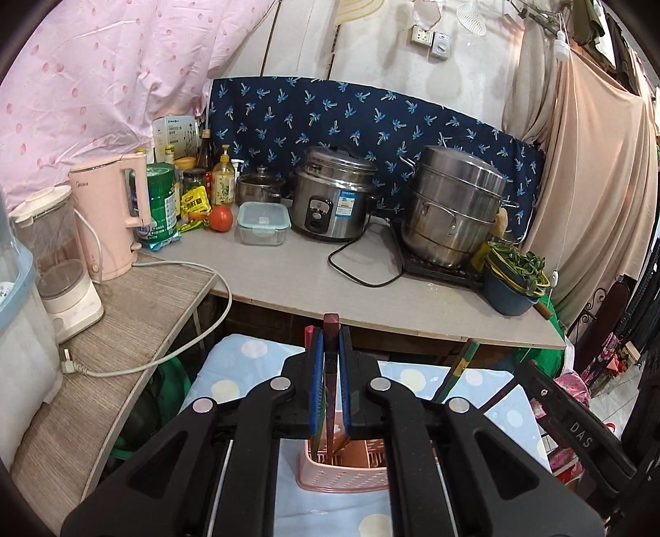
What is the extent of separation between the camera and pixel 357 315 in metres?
0.518

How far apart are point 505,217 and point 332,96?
29.65 inches

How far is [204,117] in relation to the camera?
834mm

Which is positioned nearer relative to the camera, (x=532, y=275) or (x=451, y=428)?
(x=451, y=428)

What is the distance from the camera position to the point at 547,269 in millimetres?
801

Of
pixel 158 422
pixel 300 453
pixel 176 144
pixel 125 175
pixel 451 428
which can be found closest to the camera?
pixel 451 428

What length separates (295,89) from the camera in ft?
2.515

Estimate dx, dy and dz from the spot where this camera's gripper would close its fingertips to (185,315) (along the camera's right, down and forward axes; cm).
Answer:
(-24.9, 4.7, 24.6)

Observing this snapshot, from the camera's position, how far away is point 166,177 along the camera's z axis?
484mm

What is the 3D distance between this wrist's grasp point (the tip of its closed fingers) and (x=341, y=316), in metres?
0.382

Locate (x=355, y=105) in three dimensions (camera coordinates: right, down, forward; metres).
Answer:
(0.089, -0.589, 0.784)

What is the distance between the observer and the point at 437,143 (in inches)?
32.48

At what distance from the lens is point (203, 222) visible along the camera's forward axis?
2.264 feet

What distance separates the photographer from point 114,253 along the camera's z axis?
377 millimetres

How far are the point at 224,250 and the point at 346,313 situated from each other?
0.359 metres

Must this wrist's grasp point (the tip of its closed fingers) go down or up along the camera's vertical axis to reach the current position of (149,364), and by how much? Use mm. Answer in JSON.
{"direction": "down", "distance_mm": 101}

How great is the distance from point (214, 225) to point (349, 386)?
0.713 m

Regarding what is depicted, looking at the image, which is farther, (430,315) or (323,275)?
(323,275)

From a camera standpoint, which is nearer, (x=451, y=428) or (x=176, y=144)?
(x=451, y=428)

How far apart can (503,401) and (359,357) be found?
1.708 feet

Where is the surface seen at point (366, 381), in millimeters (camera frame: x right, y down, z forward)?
(13, 40, 82)

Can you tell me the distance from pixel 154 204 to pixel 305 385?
61.5 cm

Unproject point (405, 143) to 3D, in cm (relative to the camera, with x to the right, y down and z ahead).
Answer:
(28.0, -46.7, 84.0)

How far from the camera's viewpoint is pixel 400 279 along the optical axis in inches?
26.54

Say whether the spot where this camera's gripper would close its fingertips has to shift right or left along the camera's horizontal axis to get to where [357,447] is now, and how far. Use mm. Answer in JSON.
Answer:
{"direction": "right", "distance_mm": 29}

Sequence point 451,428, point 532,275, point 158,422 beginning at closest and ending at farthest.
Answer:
point 451,428
point 158,422
point 532,275

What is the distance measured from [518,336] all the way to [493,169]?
0.465 metres
